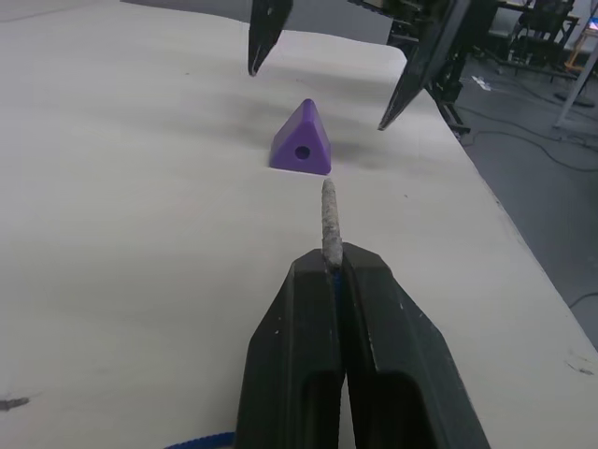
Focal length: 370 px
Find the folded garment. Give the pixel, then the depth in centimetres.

not in frame

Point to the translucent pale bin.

not in the image

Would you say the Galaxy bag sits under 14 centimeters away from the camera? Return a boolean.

Galaxy bag not found

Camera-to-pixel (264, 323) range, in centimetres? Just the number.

7.0

